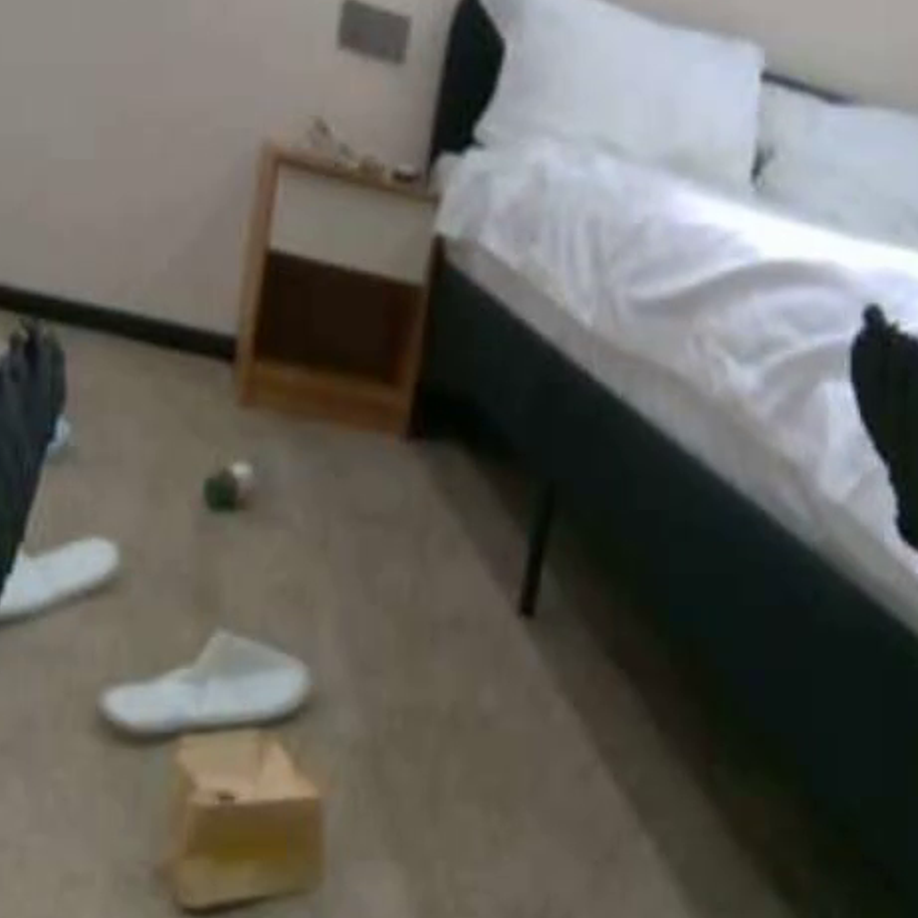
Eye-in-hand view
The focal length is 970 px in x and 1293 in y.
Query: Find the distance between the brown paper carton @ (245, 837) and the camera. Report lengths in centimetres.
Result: 88.6 cm or so.
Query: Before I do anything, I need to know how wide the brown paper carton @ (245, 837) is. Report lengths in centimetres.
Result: Close to 13.8 cm.
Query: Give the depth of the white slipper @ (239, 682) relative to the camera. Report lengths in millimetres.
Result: The white slipper @ (239, 682) sits about 1159 mm away.
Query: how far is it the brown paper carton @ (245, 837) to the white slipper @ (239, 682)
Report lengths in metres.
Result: They're about 0.280 m apart.
